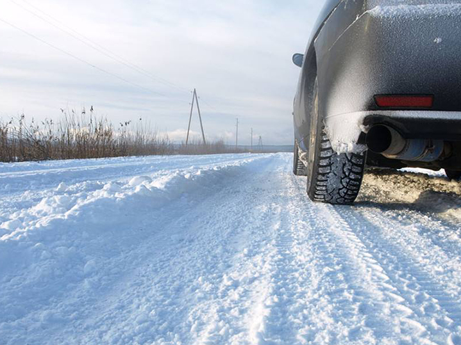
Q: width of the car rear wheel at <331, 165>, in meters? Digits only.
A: 0.229
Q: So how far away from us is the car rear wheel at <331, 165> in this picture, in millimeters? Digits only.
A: 1505
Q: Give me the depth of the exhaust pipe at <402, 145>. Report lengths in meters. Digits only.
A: 1.354
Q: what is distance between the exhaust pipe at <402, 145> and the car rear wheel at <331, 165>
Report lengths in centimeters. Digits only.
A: 25.3
